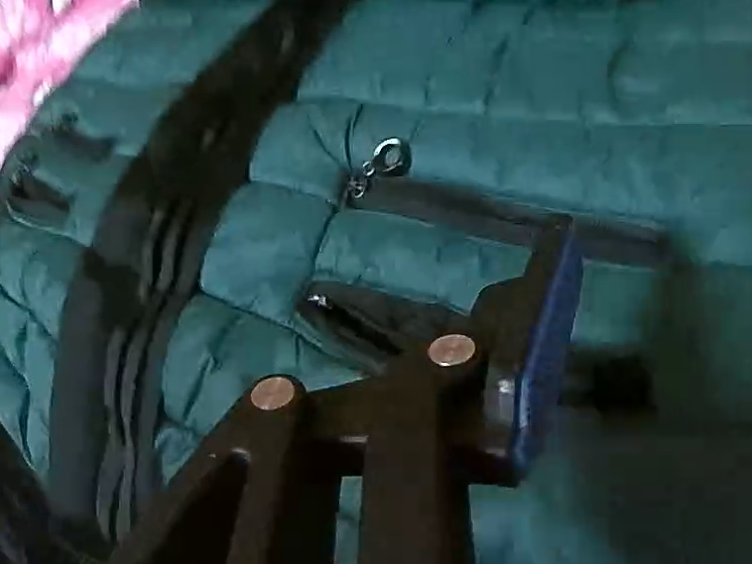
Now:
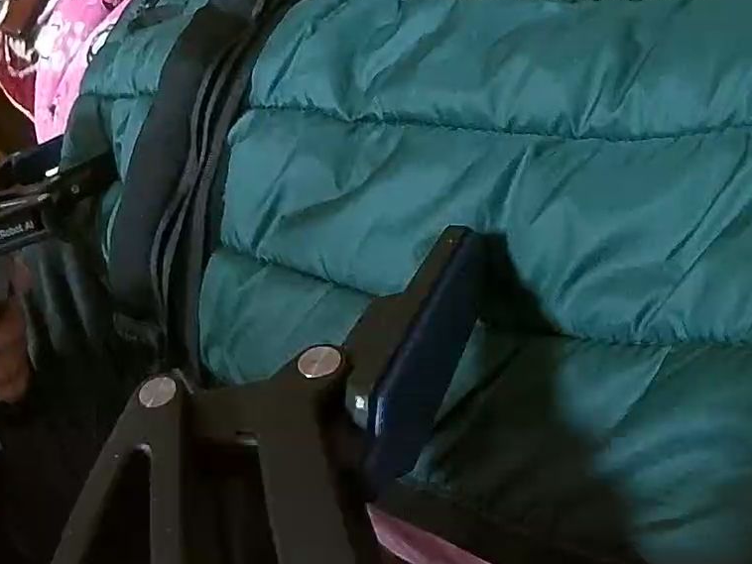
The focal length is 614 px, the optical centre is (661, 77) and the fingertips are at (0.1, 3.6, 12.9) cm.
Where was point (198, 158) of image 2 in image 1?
[124, 450]
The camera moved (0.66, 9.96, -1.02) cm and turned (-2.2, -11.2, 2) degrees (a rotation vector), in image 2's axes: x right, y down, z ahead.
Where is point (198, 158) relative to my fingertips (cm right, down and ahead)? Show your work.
Same point in image 1: (124, 450)
Lens distortion: too large to triangulate
Depth ≈ 16.0 cm
Right of the camera ≈ -15.4 cm
Down from the camera ≈ 2.7 cm
From the fingertips = (right, down, depth) - fingertips = (-15.4, 2.7, 16.0) - (0.1, 3.6, 12.9) = (-15.5, -0.9, 3.1) cm
Between the fingers? no
